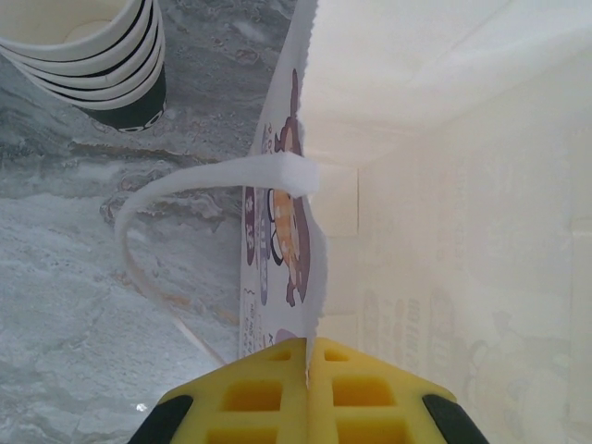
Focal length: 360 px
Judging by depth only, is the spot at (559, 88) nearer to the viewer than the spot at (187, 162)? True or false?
true
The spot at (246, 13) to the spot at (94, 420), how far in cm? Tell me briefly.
Just about 40.0 cm.
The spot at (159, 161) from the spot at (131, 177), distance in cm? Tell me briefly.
About 2.8 cm, straight-line.
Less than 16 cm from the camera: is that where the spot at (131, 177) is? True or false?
false
